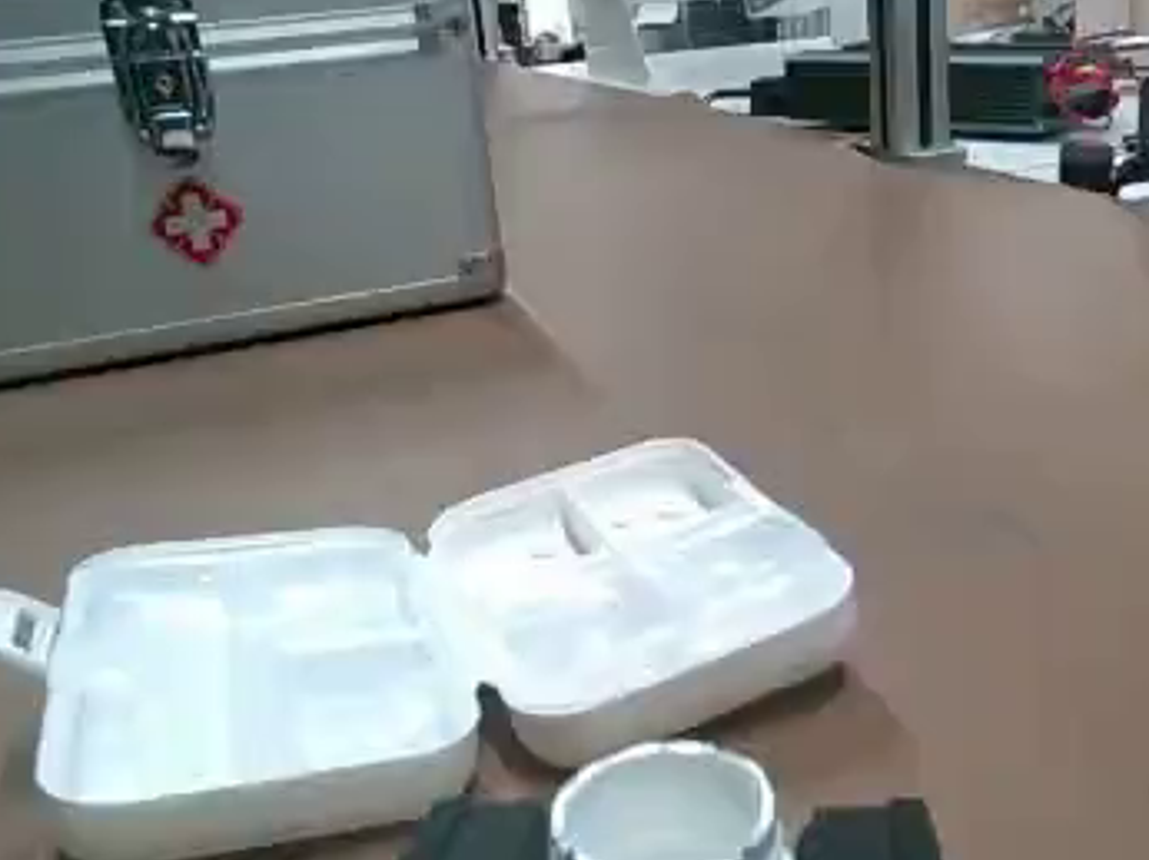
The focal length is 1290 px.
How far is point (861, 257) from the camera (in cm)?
61.4
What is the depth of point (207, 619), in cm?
28.2
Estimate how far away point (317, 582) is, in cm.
29.7
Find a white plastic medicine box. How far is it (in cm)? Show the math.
Location: (254, 688)
Opposite edges: (45, 728), (849, 566)
Apparent size = sqrt((849 - 45)^2 + (728 - 566)^2) = 820 px
Physical size ≈ 15.3 cm
Distance = focal length * physical size / apparent size = 1290 * 15.3 / 820 = 24.1 cm
